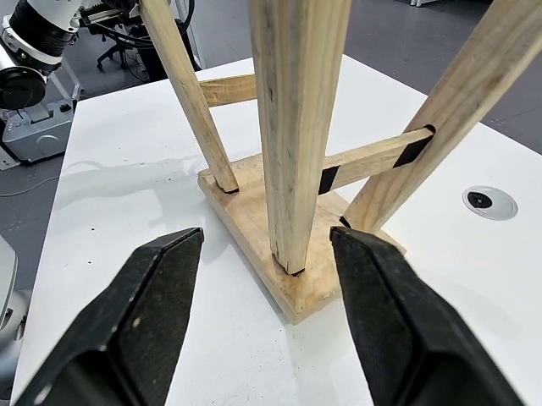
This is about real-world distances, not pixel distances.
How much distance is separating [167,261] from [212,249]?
25.2 cm

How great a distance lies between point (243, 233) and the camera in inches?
10.55

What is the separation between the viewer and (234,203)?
0.30 meters

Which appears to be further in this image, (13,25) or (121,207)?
(121,207)

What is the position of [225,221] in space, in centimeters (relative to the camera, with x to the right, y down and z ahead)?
(-5.1, 0.3, 30.3)

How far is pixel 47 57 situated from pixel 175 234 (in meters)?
0.36

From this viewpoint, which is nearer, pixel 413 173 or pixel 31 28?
pixel 413 173

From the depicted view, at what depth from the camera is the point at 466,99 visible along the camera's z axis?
0.13 metres

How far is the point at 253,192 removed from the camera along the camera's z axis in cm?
30.8

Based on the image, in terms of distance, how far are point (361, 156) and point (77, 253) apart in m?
0.36

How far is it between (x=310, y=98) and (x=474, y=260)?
0.29m

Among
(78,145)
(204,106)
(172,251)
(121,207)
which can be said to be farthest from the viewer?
(78,145)

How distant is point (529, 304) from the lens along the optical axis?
242 millimetres

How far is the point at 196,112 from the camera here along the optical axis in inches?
9.22

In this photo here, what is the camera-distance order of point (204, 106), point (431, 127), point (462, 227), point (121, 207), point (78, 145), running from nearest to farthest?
point (431, 127)
point (204, 106)
point (462, 227)
point (121, 207)
point (78, 145)

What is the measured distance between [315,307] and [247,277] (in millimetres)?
92

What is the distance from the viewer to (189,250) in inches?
3.51

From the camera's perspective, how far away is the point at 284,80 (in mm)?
92

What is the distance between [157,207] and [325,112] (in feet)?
1.09

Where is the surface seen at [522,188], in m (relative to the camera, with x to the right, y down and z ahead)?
(0.327, -0.039, 0.330)

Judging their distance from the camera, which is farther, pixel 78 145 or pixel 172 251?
pixel 78 145

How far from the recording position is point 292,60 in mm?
83

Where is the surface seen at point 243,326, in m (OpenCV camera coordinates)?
(-0.025, 0.107, 0.254)
